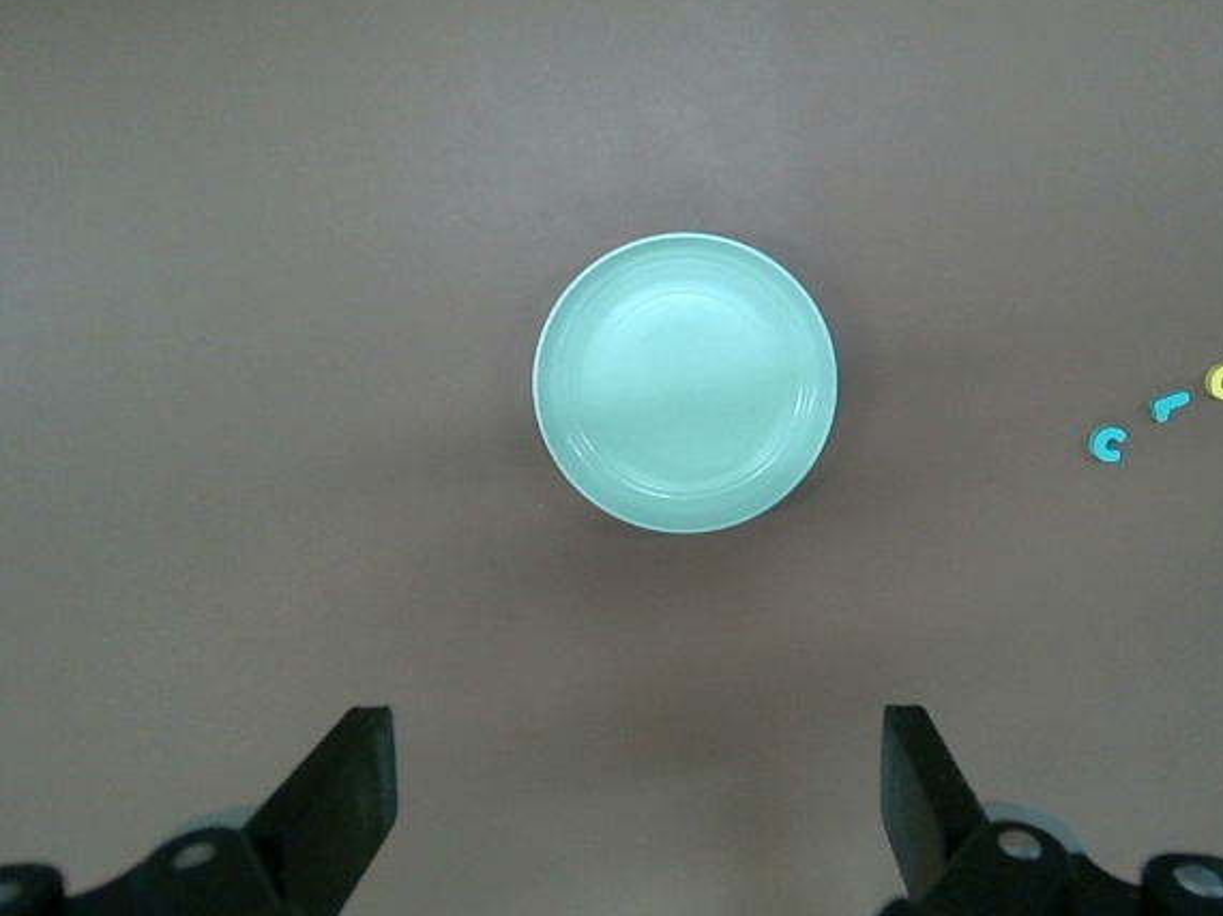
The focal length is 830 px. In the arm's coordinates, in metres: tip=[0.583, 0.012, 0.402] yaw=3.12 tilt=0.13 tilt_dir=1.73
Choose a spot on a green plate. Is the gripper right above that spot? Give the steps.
Green plate: pixel (687, 382)
Where the gripper would land: (662, 372)
Gap right in the image ≈ 0.017 m
Gap up in the image ≈ -0.007 m
Image right, in the arm's axes = (cos(yaw), sin(yaw)) = (cos(3.12), sin(3.12)) = (-1.000, 0.022)
Image up, in the arm's axes = (-sin(yaw), cos(yaw)) = (-0.022, -1.000)
Move = gap right · image right + gap up · image up = 0.017 · (-1.000, 0.022) + (-0.007) · (-0.022, -1.000) = (-0.017, 0.007) m
Goal = tip + move = (0.583, 0.012) + (-0.017, 0.007) = (0.566, 0.019) m
Distance to move = √((-0.017)² + 0.007²) = 0.018 m
Lined up (within 0.02 m)? 0.018 < 0.02, so yes
